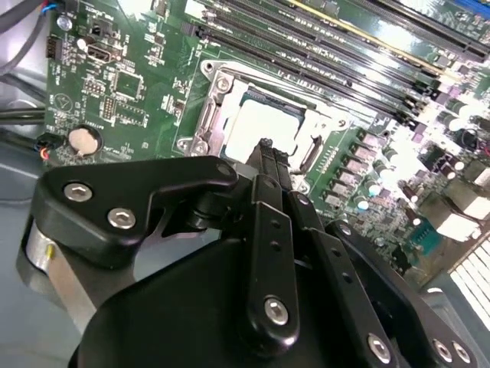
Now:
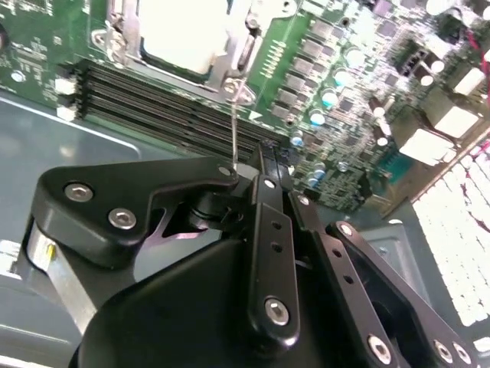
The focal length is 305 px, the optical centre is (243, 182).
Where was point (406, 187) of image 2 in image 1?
[439, 259]
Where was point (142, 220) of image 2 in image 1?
on the gripper
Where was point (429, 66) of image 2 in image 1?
[453, 165]
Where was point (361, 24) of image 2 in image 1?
[398, 135]
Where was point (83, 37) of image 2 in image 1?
[169, 143]
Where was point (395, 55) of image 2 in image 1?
[423, 156]
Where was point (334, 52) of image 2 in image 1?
[377, 154]
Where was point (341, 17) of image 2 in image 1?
[383, 130]
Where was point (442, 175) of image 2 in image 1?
[474, 250]
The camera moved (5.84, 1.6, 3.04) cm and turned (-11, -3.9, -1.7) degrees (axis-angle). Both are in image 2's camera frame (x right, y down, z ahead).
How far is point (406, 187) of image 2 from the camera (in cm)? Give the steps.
In image 1: (439, 259)
Lens distortion: small
Corrected for the turn = (439, 259) rotated by (11, 3.9, 1.7) degrees = (461, 207)
Disparity in x = 461 − 406 = 55 px
Pixels from centre = 461 − 243 = 218 px
Depth = (focal length × move right − pixels from centre × move ahead) / disparity = (305 × 5.84 − 218 × 3.04) / 55 = (1781.2 − 662.72) / 55 = 1118.48 / 55 = 20.3 cm
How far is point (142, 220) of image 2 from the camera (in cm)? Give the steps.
In image 1: it moves with the camera, so can't triangulate
Depth by eye ≈ 7.4 cm
